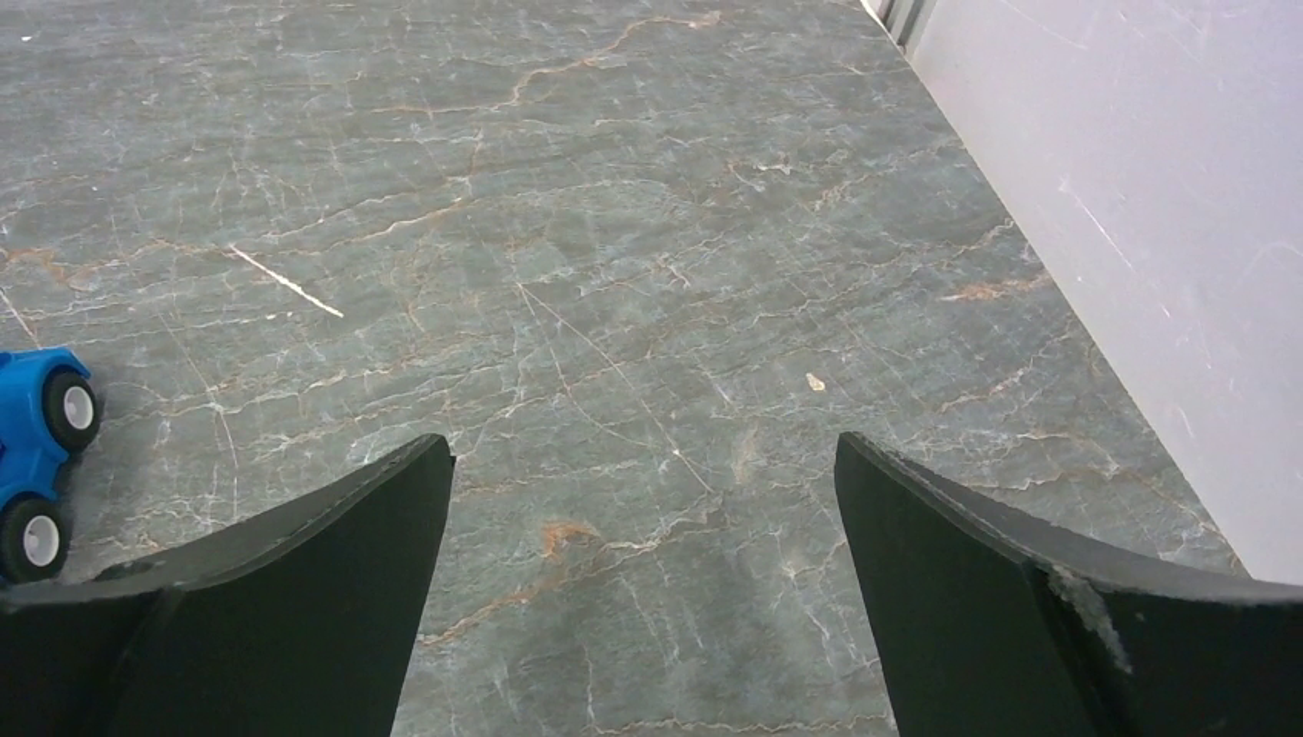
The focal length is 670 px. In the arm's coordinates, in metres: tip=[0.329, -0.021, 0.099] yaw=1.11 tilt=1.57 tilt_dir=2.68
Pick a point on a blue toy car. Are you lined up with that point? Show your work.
Blue toy car: at (46, 398)
Spot straight below the gripper: (612, 595)
Gap right in the picture ~ -0.183 m
Gap up in the picture ~ 0.043 m
Picture right, in the arm's axes = (cos(yaw), sin(yaw)) = (cos(1.11), sin(1.11)) = (0.445, 0.896)
Picture up, in the arm's axes = (-sin(yaw), cos(yaw)) = (-0.896, 0.445)
Move = gap right * picture right + gap up * picture up = -0.183 * (0.445, 0.896) + 0.043 * (-0.896, 0.445) = (-0.120, -0.145) m
Target = tip + move = (0.329, -0.021) + (-0.120, -0.145) = (0.209, -0.166) m
Distance to move = sqrt((-0.120)**2 + (-0.145)**2) = 0.188 m
Lined up (within 0.02 m)? 0.188 >= 0.02, so no
